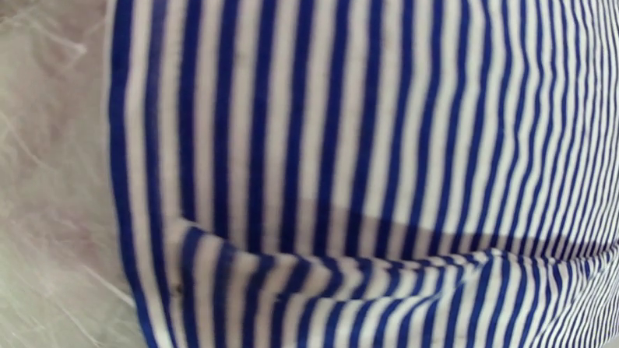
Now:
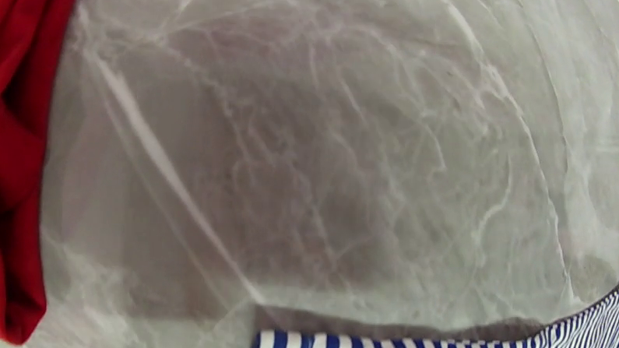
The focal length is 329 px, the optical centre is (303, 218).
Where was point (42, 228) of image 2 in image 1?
out of view
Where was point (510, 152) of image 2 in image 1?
out of view
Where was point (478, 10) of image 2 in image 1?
out of view
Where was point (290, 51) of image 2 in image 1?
out of view
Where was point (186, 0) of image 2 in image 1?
out of view
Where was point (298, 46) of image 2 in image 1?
out of view
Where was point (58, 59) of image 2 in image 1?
out of view
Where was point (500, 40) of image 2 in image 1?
out of view
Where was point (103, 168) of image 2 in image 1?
out of view
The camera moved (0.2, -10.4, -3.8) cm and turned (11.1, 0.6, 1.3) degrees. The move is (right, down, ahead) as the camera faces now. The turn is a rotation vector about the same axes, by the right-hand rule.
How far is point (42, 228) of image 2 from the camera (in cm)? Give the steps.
Match in image 1: out of view, so can't triangulate
Estimated depth ≈ 9.1 cm
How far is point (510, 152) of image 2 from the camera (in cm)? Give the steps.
Match in image 1: out of view, so can't triangulate
Estimated depth ≈ 11.7 cm
